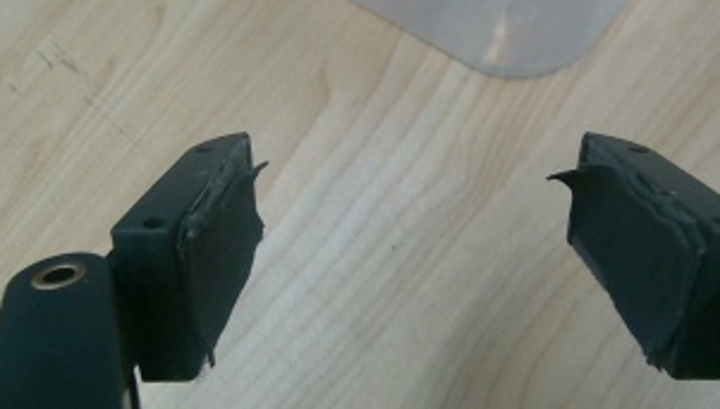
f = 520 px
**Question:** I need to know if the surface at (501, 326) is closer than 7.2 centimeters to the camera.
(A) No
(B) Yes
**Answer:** (A) No

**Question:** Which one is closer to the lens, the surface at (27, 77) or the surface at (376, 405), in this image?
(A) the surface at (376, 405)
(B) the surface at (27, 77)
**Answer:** (A) the surface at (376, 405)

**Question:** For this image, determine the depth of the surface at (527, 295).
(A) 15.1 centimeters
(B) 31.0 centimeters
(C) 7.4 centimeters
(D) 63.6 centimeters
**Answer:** (A) 15.1 centimeters

